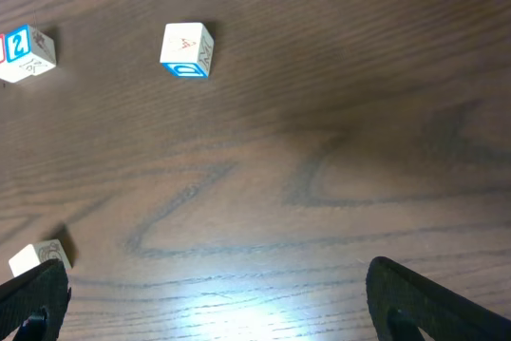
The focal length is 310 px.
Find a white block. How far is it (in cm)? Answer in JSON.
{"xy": [187, 50], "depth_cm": 22.3}
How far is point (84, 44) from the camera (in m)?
0.290
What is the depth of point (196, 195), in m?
0.241
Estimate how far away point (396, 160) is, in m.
0.199
